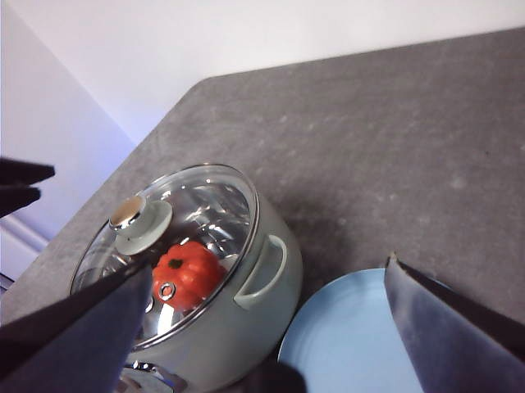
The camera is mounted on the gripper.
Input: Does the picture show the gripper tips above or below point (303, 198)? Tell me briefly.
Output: The gripper tips appear below point (303, 198) in the picture.
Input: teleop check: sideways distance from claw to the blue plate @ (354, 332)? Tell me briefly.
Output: Just about 1.9 cm right.
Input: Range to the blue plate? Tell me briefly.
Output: 8.2 cm from the camera.
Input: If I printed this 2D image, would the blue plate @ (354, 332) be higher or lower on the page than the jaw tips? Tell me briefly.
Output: The blue plate @ (354, 332) is lower in the 2D image.
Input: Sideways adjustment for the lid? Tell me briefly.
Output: For the lid: 10.4 cm left.
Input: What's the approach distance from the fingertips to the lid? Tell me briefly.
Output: Close to 33.3 cm.
